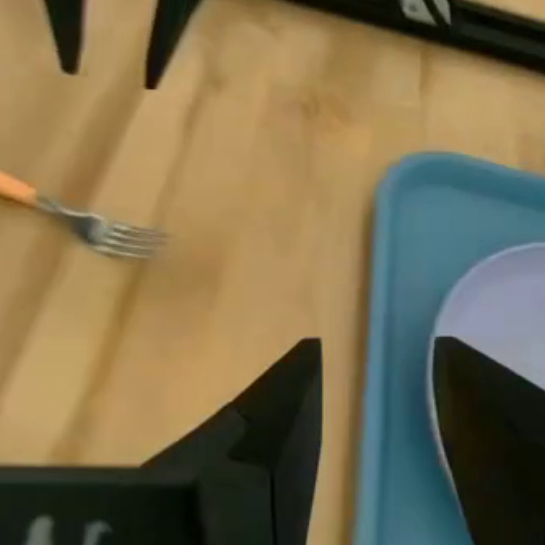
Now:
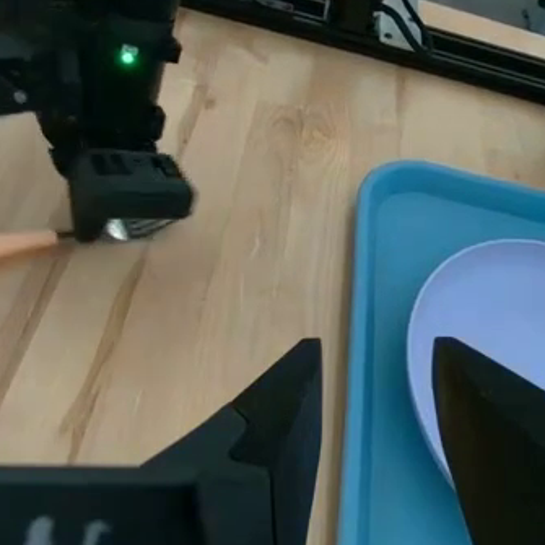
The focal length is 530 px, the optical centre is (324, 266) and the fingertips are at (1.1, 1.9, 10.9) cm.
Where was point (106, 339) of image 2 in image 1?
[106, 348]
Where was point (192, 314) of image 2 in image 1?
[198, 322]
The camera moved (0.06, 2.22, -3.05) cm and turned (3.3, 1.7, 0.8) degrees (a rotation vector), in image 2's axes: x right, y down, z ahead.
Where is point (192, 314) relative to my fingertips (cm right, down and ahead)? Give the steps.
Match in image 1: (198, 322)
Lens distortion: small
Without the rotation = (198, 322) rotated by (-3.3, -1.7, -0.8) degrees = (181, 356)
Shift in y = 356 - 314 = 42 px
Pixels from centre = 356 - 266 = 90 px
Depth = (focal length × move down - pixels from centre × move ahead) / shift = (530 × 2.22 - 90 × (-3.05)) / 42 = (1176.6 - (-274.5)) / 42 = 1451.1 / 42 = 34.5 cm
Right of the camera = (x - centre x) × depth / focal length = (192 - 324) × 34.5 / 530 = -8.6 cm
Down from the camera = (y - centre y) × depth / focal length = (314 - 266) × 34.5 / 530 = 3.1 cm
Offset = (right, down, depth) - fingertips = (-8.6, 3.1, 34.5) - (1.1, 1.9, 10.9) = (-9.7, 1.2, 23.6) cm
Between the fingers? no
